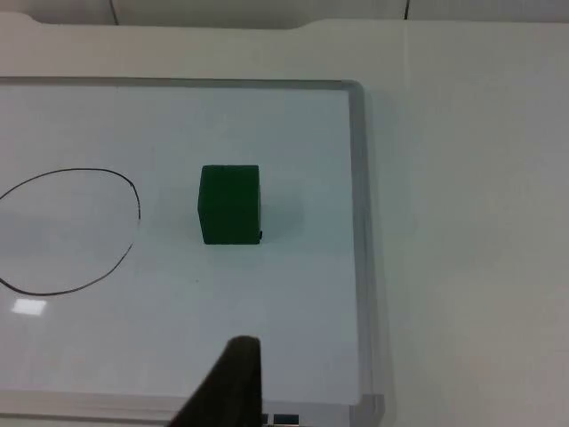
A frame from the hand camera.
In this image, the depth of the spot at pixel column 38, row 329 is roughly 425 mm.
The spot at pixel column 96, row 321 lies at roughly 428 mm from the camera.
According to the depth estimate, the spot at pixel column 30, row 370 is 404 mm from the camera.
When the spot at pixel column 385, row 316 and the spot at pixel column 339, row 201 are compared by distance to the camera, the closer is the spot at pixel column 385, row 316.
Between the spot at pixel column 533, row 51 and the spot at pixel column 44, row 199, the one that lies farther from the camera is the spot at pixel column 533, row 51.
